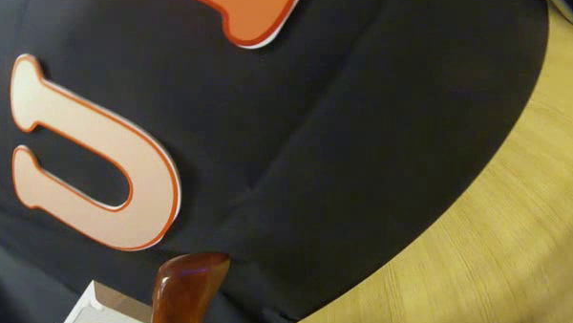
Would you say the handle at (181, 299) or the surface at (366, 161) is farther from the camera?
the surface at (366, 161)
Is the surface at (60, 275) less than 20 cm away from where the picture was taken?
no
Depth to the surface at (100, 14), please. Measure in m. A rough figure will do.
approximately 0.24 m
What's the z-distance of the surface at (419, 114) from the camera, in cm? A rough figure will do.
approximately 34 cm
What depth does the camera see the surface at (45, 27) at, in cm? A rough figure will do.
approximately 24 cm
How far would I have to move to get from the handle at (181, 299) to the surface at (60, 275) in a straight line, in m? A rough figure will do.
approximately 0.63 m
